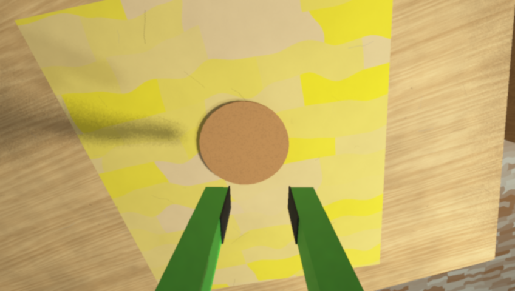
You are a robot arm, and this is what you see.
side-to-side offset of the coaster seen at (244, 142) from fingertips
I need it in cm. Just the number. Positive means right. -1.5
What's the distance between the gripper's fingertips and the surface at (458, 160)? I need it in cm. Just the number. 23.5
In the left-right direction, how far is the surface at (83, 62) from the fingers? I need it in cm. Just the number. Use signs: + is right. -14.8
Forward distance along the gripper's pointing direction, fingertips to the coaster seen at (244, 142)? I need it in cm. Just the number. 9.0
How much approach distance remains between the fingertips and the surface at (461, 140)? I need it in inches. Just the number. 4.0
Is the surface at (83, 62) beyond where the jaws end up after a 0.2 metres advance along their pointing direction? No.
